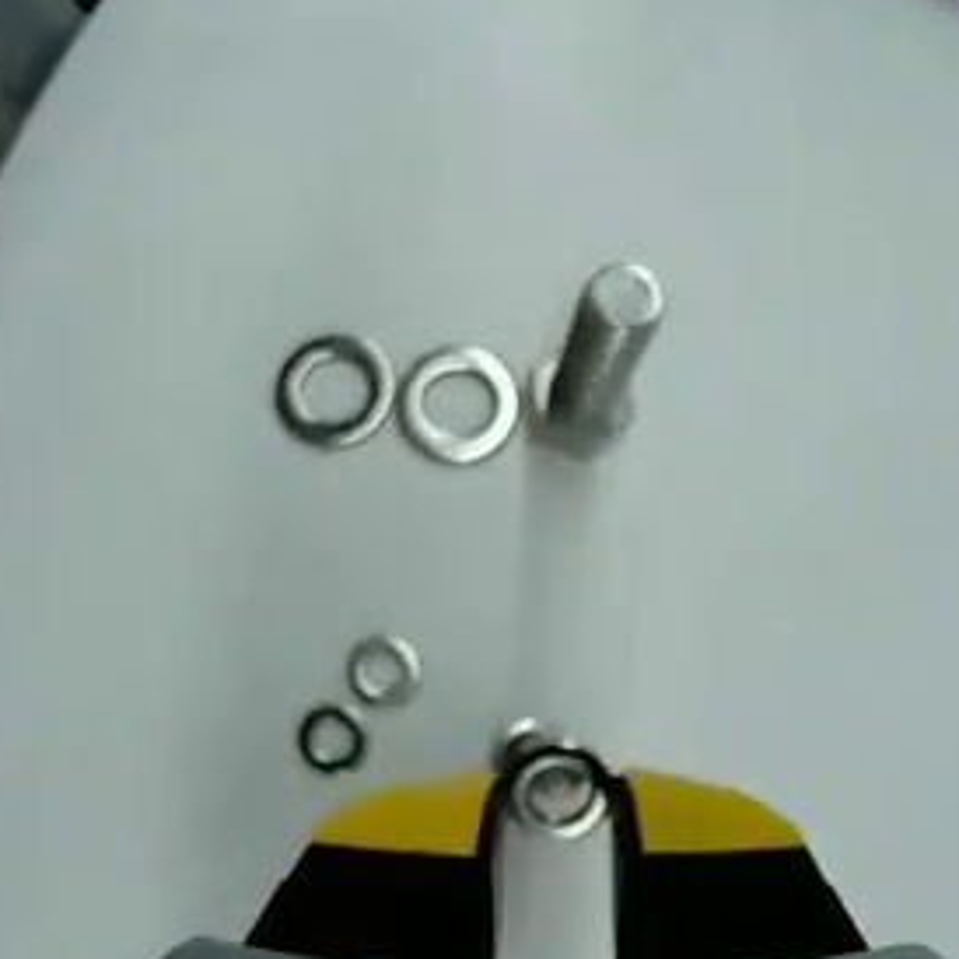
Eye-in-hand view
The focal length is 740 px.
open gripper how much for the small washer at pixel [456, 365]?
3.5 cm
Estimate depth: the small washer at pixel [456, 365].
22.0 cm
